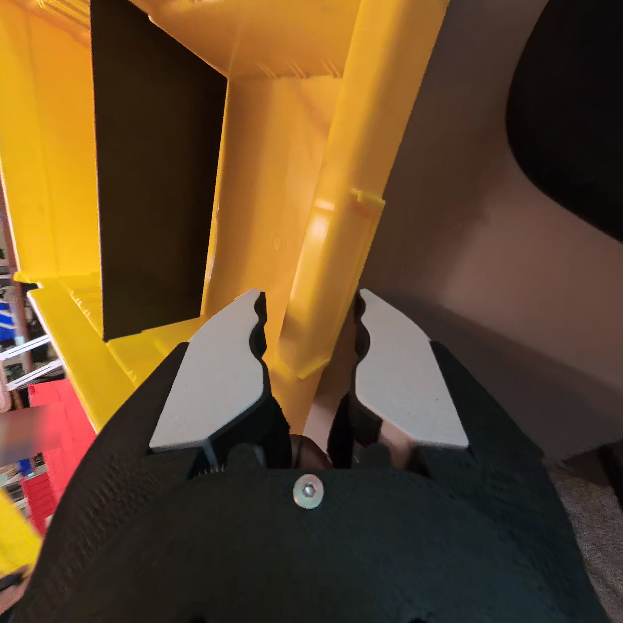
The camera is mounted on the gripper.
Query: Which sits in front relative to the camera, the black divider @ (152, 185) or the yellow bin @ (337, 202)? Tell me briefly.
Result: The yellow bin.
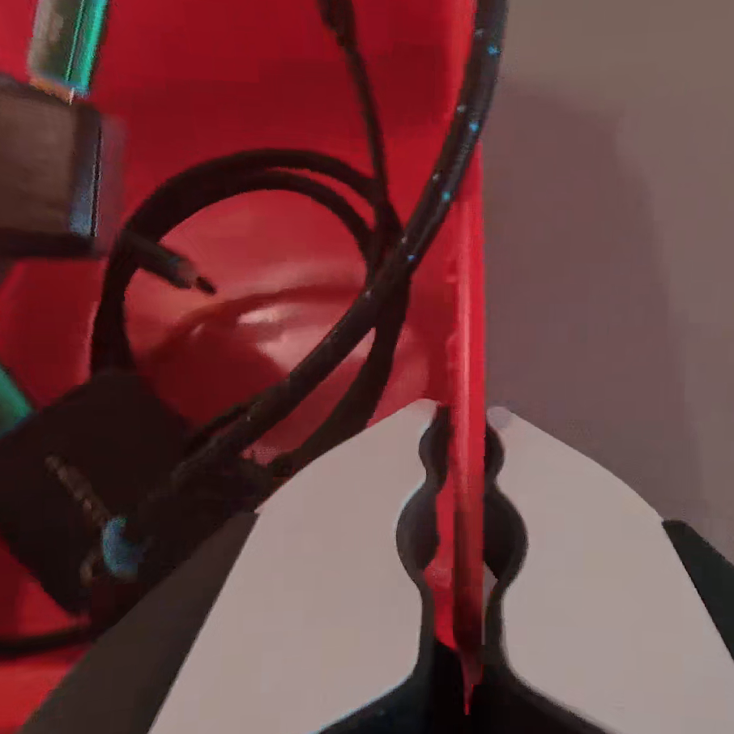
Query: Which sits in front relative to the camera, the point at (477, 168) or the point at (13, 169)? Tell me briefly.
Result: The point at (477, 168).
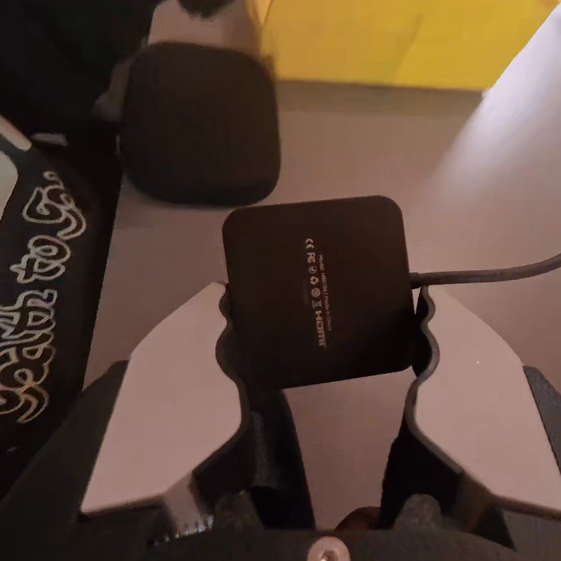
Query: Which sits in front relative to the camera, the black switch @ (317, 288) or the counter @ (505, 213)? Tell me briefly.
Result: The black switch.
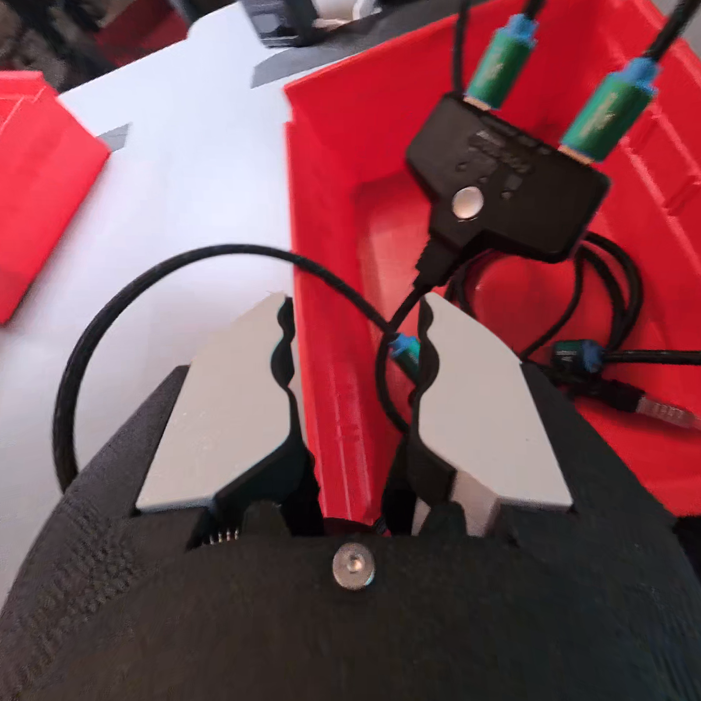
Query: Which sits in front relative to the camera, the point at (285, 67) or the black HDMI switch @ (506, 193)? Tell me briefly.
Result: The black HDMI switch @ (506, 193).
